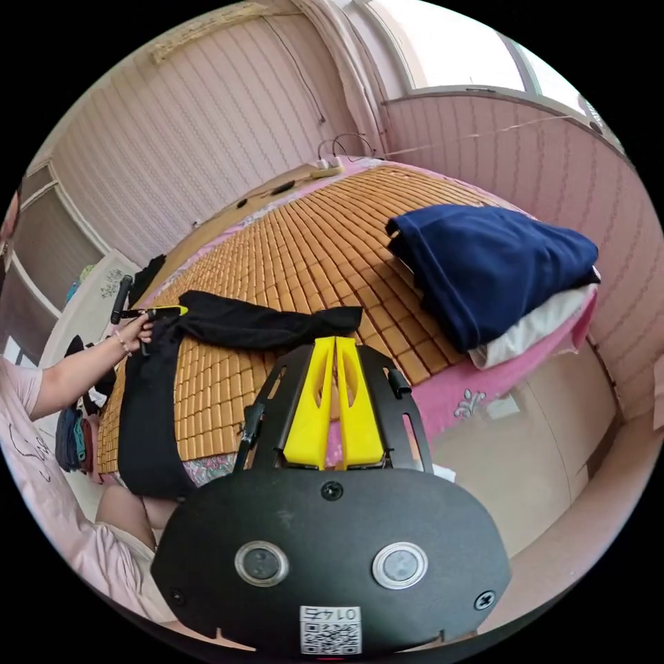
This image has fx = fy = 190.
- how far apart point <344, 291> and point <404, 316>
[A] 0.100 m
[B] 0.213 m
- A
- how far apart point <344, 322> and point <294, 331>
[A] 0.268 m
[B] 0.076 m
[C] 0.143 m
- B
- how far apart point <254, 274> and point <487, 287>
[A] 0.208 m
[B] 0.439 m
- B
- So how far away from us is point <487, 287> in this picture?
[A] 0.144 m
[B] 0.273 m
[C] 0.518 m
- A
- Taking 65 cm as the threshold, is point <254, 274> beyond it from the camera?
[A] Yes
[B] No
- B
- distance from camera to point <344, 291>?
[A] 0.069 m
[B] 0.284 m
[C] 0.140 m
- B
